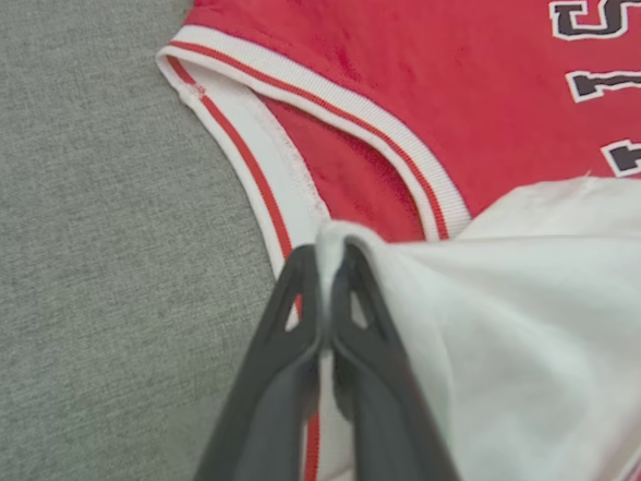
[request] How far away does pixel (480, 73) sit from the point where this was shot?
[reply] About 20 cm
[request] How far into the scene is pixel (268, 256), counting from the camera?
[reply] About 17 cm
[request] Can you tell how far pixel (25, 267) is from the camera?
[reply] About 16 cm
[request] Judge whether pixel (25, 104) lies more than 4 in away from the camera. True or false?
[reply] True
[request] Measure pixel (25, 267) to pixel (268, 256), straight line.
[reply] About 8 cm
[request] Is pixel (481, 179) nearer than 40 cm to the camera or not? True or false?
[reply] True
